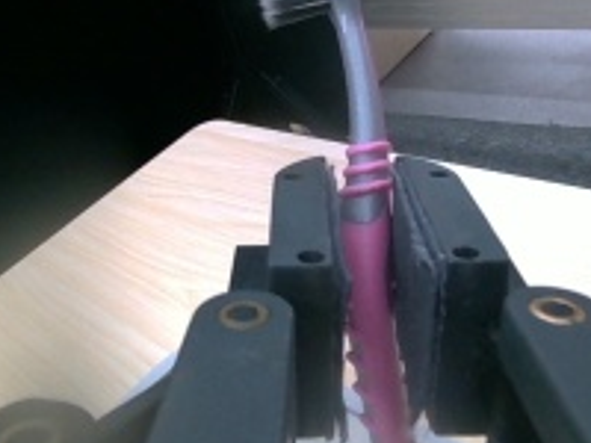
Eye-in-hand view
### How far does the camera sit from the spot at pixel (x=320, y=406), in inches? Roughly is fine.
3

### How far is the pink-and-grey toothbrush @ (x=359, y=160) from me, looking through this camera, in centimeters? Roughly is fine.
10

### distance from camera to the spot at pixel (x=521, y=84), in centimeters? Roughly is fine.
168

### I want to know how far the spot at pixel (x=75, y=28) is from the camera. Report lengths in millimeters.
1151

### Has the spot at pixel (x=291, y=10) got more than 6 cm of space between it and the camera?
yes

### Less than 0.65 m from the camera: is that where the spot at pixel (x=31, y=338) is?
yes

